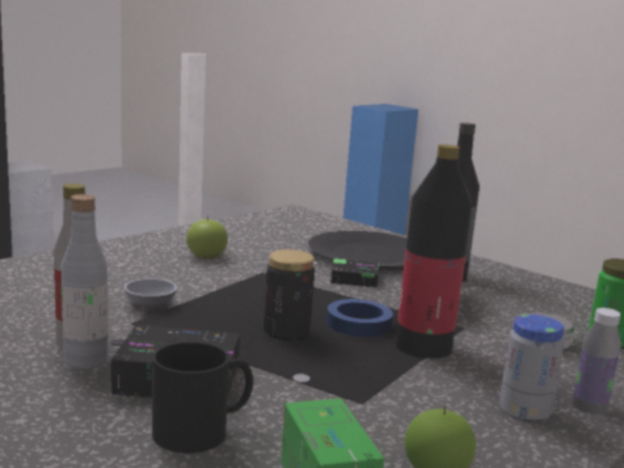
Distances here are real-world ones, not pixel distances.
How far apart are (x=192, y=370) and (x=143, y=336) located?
0.152 m

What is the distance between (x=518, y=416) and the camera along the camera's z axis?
1031 millimetres

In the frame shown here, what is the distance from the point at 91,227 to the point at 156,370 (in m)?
0.259

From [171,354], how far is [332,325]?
0.392 metres

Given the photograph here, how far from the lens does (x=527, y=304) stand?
58.02 inches

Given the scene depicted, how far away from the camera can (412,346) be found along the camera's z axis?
3.955 feet

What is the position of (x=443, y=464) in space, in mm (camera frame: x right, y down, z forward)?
(141, 247, 856)

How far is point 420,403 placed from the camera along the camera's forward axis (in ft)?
3.493

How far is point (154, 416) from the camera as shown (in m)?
0.916

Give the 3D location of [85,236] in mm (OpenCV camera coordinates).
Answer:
(-295, 4, 1062)

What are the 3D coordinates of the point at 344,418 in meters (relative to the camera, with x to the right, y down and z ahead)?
(0.034, 0.197, 0.856)

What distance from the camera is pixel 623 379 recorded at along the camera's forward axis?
46.59 inches

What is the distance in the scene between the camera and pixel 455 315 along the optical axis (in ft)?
3.956

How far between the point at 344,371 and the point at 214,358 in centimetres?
24.8

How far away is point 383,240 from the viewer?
5.866 ft

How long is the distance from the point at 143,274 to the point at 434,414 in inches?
29.88

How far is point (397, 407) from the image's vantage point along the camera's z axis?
3.443ft
